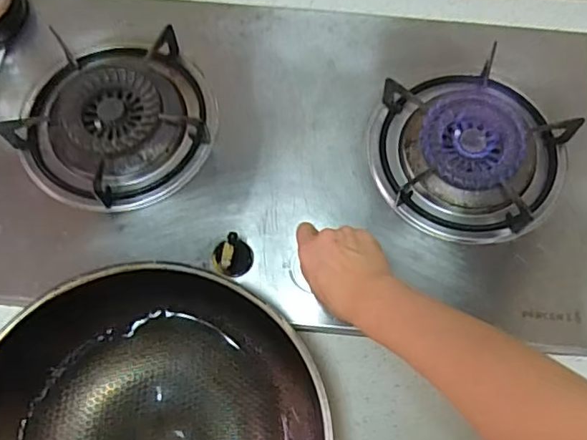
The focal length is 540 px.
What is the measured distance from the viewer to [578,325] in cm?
53.0

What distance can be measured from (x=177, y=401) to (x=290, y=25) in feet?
1.483

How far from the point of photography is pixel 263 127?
63.2 cm

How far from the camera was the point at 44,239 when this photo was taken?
0.596 metres

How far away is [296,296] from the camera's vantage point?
556 millimetres

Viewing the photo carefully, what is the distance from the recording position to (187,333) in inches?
21.30

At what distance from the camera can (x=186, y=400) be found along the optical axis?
1.705 feet

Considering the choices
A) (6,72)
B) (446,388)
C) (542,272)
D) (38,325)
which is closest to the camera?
(446,388)

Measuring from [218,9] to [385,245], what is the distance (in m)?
0.364

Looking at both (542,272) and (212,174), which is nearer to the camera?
(542,272)

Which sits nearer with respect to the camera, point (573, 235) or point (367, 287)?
point (367, 287)

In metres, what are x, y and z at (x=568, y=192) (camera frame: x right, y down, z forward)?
(0.305, -0.030, 0.583)

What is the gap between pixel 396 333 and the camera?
39.4 centimetres

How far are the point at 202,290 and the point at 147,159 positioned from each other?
6.65 inches

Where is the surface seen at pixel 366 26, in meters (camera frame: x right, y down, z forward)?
(0.091, -0.235, 0.673)

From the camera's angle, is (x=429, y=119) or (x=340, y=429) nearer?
(x=340, y=429)

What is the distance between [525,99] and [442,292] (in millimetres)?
252

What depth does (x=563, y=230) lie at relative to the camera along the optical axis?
22.40 inches

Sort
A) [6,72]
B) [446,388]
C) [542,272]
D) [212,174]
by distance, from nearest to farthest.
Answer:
1. [446,388]
2. [542,272]
3. [212,174]
4. [6,72]

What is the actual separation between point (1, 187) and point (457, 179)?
497 mm

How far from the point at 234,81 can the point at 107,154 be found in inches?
6.66

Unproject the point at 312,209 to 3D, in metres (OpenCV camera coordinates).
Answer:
(0.022, -0.009, 0.590)

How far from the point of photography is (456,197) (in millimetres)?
577
